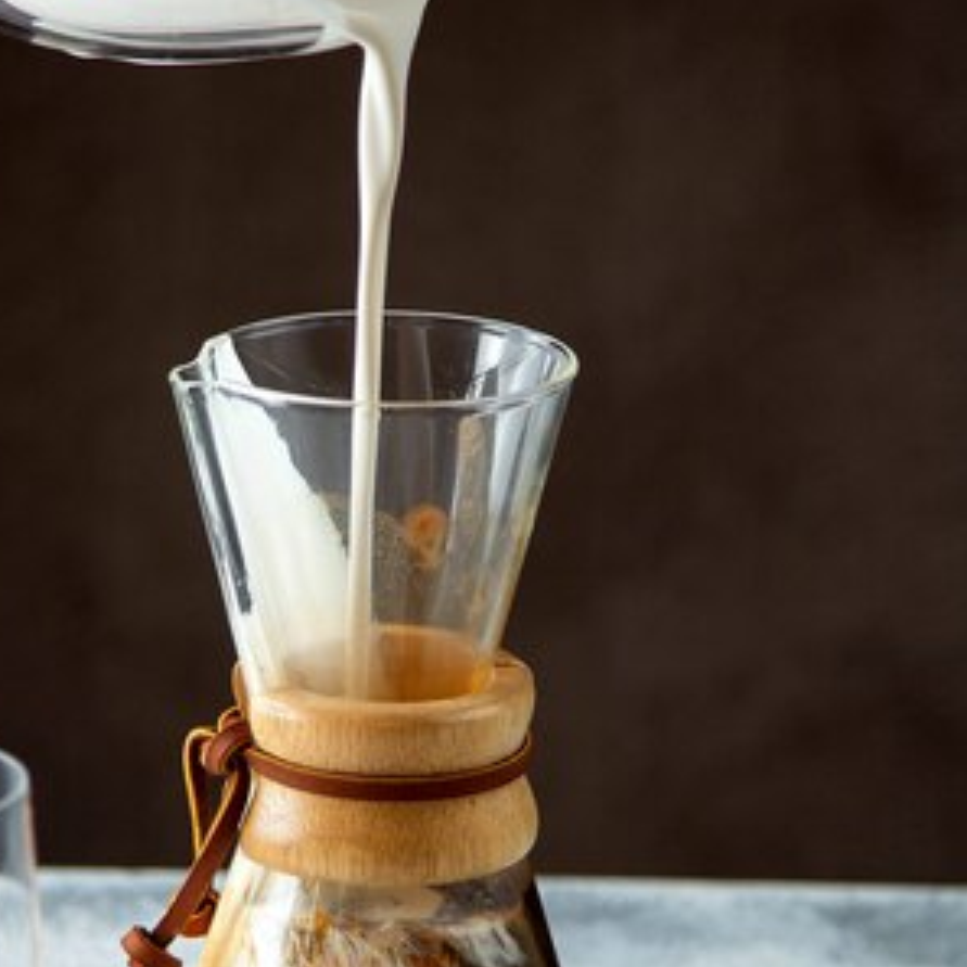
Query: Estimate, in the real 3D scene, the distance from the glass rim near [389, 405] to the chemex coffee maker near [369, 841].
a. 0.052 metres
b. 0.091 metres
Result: b
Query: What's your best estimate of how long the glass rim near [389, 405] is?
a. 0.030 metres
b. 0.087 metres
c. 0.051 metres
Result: b
